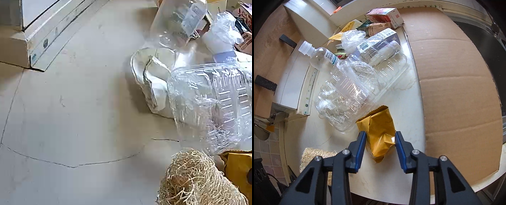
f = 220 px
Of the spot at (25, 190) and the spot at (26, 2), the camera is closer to the spot at (25, 190).
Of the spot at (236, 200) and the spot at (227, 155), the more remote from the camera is the spot at (227, 155).
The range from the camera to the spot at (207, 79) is 21.5 cm.
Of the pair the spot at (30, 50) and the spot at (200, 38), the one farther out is the spot at (200, 38).
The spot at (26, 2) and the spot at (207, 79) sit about 20.3 cm from each other.
